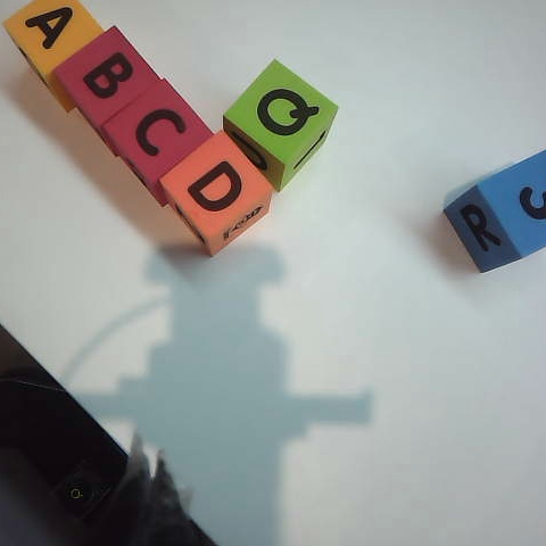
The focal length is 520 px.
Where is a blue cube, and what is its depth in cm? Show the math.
Location: (502, 218)
Edge pixels: (495, 174), (534, 251)
Apparent size = sqrt((534 - 495)^2 + (251 - 174)^2) = 86 px
Real size: about 5.0 cm
Depth = focal length * real size / apparent size = 520 * 5.0 / 86 = 30.2 cm
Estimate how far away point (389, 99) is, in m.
0.371
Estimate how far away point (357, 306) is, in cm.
34.8
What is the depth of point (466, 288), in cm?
34.6
